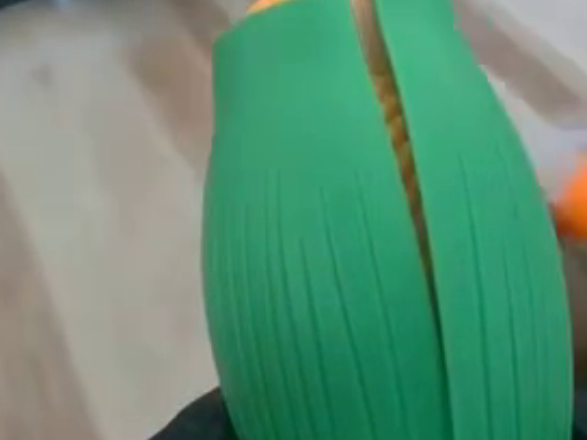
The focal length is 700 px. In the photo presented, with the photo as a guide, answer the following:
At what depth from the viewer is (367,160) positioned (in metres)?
0.076

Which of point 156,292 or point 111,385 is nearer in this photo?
point 111,385

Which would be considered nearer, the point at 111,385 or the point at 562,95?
the point at 111,385

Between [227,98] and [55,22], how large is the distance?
0.439 metres

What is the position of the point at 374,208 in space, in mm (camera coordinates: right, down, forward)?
(9, -1, 74)

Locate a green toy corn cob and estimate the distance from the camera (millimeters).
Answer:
(393, 303), 71 millimeters

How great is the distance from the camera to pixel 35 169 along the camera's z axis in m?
0.390

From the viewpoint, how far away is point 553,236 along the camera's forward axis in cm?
8.1

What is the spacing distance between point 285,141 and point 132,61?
15.35 inches

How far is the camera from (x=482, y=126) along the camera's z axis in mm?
80

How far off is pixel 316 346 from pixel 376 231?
0.045 ft

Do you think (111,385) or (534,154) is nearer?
(111,385)

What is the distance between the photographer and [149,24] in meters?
0.471

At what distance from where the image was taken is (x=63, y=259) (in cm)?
34.4

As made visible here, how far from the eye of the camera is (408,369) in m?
0.070

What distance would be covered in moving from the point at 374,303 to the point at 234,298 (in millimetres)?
18

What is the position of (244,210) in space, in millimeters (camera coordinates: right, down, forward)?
(-6, -1, 82)

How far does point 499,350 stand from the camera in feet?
0.232
